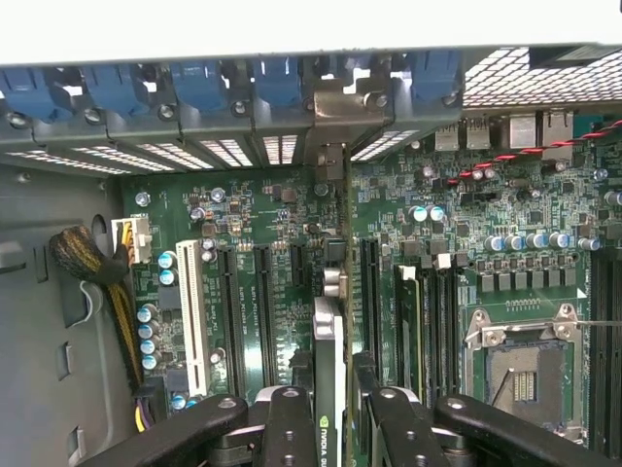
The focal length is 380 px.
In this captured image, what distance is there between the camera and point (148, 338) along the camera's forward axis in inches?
8.54

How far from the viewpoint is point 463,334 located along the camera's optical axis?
0.234 m

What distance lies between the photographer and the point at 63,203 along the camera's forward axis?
0.168 m

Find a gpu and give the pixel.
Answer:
[330,341]

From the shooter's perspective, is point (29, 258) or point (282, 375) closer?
point (29, 258)

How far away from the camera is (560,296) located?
0.237m

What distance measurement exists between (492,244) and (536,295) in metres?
0.045

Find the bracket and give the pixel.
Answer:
(332, 146)

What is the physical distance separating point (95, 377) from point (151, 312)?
0.043 m

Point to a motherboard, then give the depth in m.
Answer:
(243, 225), 0.221 m

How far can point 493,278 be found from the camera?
0.230 meters

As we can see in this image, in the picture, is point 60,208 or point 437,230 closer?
point 60,208

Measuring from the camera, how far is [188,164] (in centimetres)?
18.4

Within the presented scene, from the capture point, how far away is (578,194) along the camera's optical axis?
0.233 m

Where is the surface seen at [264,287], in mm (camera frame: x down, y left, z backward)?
(28, 26, -222)

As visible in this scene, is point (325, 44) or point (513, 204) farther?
point (513, 204)

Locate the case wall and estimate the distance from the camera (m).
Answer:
[146,127], 0.109 m

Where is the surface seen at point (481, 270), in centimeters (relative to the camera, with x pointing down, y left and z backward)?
(2.0, -10.5, -23.2)

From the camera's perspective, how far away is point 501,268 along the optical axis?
0.764 ft

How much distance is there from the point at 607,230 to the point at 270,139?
0.226 meters

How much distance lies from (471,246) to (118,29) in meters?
0.215
